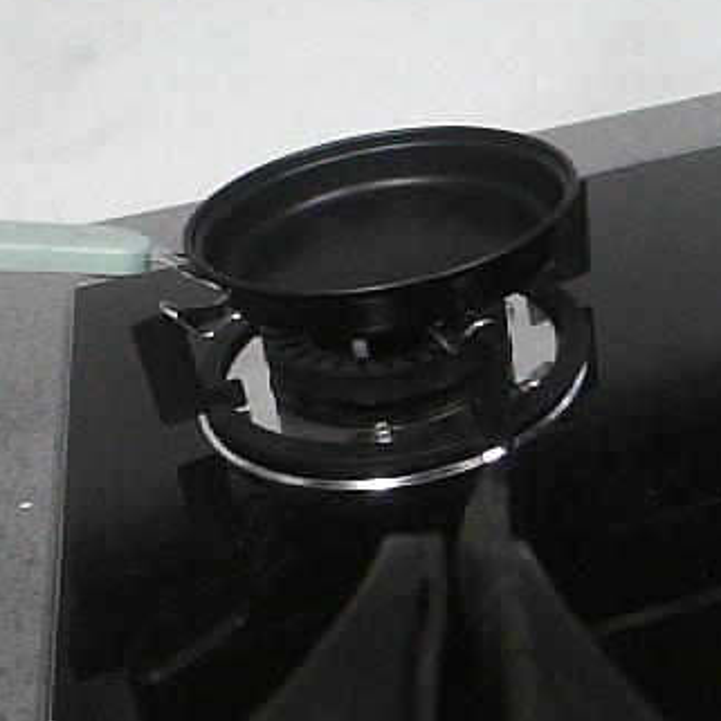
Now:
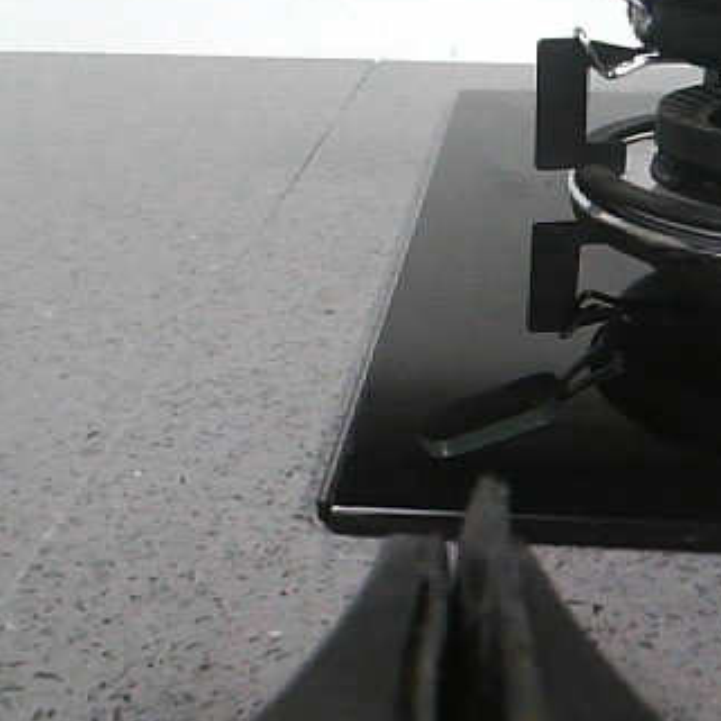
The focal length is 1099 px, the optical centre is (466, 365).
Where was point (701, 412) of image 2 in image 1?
hidden
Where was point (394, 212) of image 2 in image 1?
[40, 495]
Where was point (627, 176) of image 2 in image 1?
[250, 406]
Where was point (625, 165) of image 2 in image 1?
[245, 394]
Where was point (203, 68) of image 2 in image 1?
out of view
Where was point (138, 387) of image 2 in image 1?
out of view
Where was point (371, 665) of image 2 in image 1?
on the gripper
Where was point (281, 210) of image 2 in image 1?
out of view
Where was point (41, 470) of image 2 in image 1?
out of view
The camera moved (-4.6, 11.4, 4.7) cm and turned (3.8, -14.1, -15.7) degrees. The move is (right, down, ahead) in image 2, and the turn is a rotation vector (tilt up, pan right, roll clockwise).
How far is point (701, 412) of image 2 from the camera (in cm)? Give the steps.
In image 1: hidden, so can't triangulate
Estimated depth: about 29.1 cm
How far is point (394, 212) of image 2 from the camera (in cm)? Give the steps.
In image 1: (40, 495)
Lens distortion: small
Corrected for the turn = (40, 495) rotated by (-3.8, 14.1, 15.7) degrees = (297, 480)
Parallax in y = 480 - 212 = 268 px
Pixels from centre = 480 - 365 = 115 px
Depth = (focal length * move down - pixels from centre * move ahead) / parallax = (1099 * 11.4 - 115 * 4.7) / 268 = (12528.6 - 540.5) / 268 = 11988.1 / 268 = 44.7 cm
